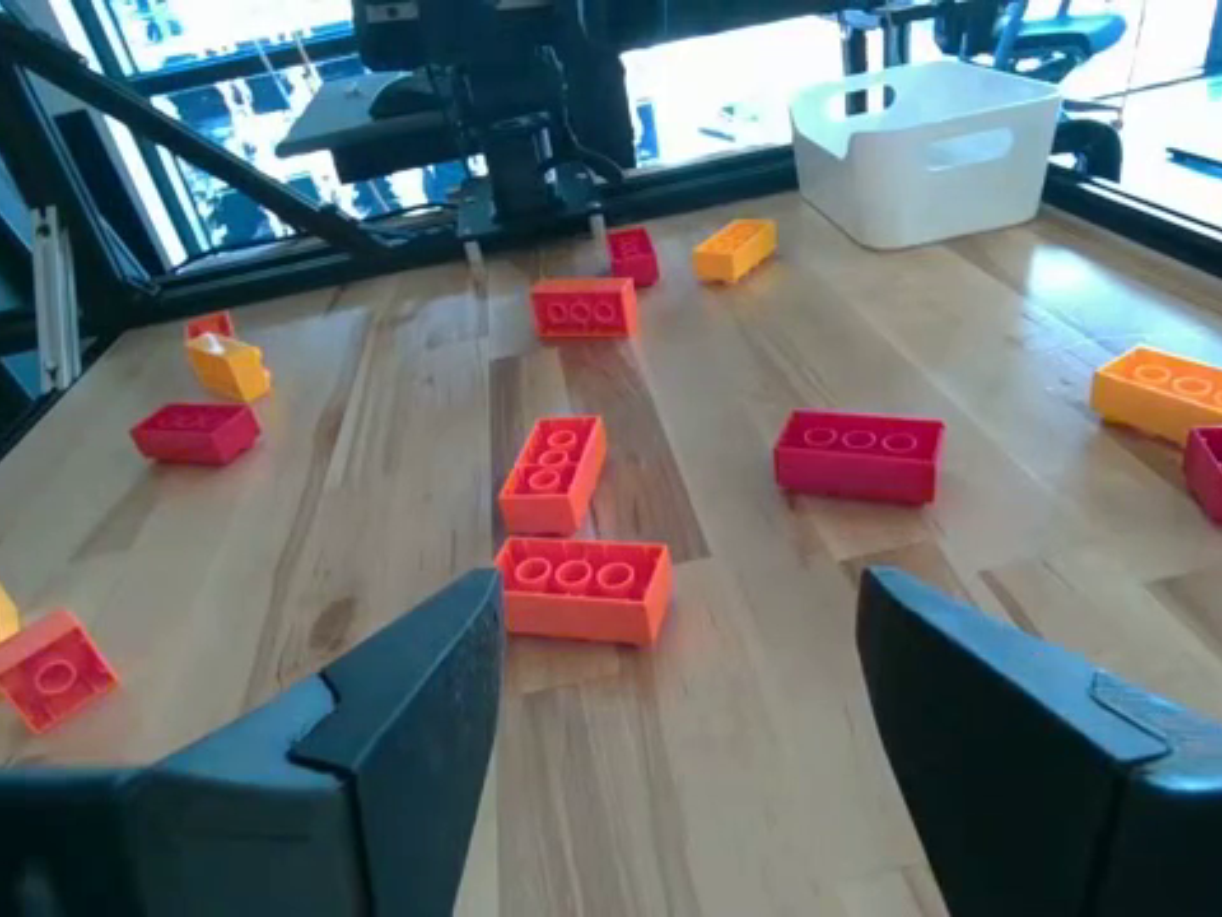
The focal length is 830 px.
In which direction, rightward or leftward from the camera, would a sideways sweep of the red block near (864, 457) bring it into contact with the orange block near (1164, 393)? rightward
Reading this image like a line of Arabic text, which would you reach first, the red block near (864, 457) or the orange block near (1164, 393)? the orange block
